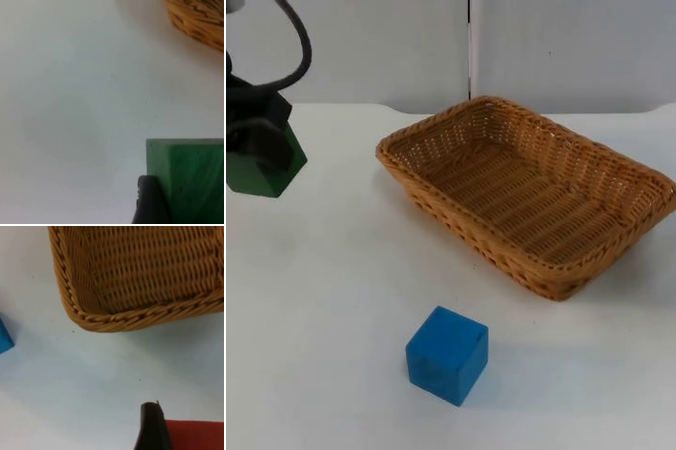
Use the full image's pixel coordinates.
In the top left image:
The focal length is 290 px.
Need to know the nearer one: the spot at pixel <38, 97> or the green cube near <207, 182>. Going with the green cube near <207, 182>.
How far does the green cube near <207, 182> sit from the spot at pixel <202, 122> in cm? About 20.2 cm apart.
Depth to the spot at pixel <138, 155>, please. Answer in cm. 27.1 cm or so.
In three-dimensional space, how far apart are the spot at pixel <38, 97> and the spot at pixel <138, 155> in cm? My estimate is 10.9 cm.
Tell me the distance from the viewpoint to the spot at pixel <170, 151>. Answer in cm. The camera is 9.6 cm from the spot at pixel <170, 151>.
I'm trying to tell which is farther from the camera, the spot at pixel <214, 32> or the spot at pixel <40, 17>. The spot at pixel <40, 17> lies farther out.
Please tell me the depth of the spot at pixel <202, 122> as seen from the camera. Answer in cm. Somewhere near 28.7 cm.
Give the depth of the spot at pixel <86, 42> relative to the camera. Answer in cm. Estimated at 28.6 cm.
